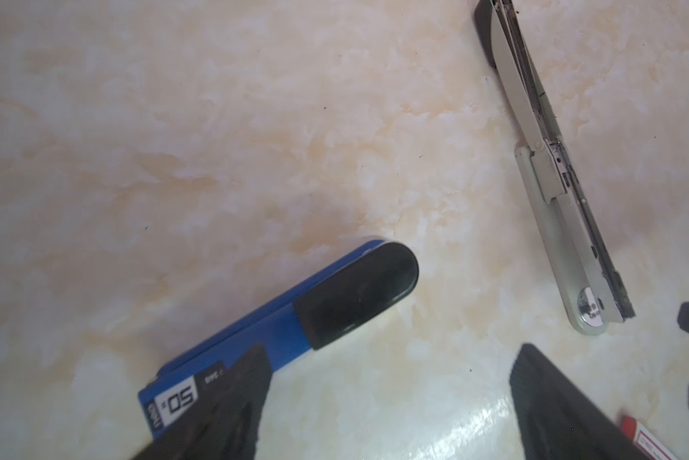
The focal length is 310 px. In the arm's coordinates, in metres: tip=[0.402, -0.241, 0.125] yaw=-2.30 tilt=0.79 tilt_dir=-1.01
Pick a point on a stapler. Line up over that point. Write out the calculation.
Stapler: pixel (596, 299)
Going straight down, the gripper lands at: (355, 334)
Offset right in the picture ≈ 0.192 m
Offset up in the picture ≈ 0.010 m
Picture right, in the arm's axes = (cos(yaw), sin(yaw)) = (cos(-2.30), sin(-2.30)) = (-0.666, -0.746)
Picture up, in the arm's axes = (-sin(yaw), cos(yaw)) = (0.746, -0.666)
Move = offset right × picture right + offset up × picture up = 0.192 × (-0.666, -0.746) + 0.010 × (0.746, -0.666) = (-0.120, -0.150) m
Goal = tip + move = (0.402, -0.241) + (-0.120, -0.150) = (0.282, -0.391) m
Distance to move = √((-0.120)² + (-0.150)²) = 0.192 m
Already lined up (within 0.02 m)? 0.192 ≥ 0.02, so no
